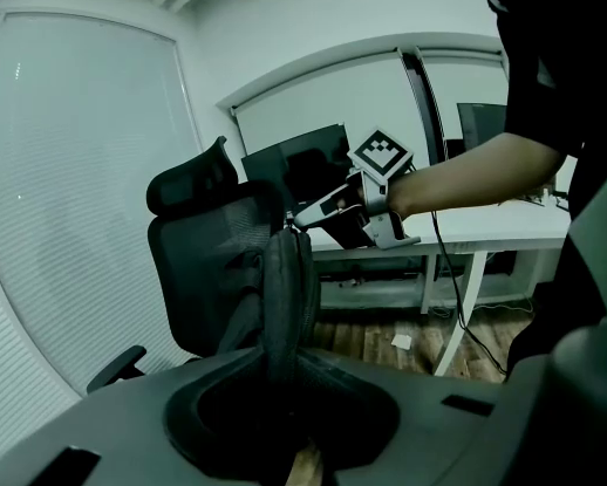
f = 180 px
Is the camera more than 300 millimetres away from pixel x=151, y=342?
yep

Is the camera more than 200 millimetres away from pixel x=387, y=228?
yep

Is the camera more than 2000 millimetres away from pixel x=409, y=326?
nope

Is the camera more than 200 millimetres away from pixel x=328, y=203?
yep

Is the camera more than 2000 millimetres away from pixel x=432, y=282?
nope

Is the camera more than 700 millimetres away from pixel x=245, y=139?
yep

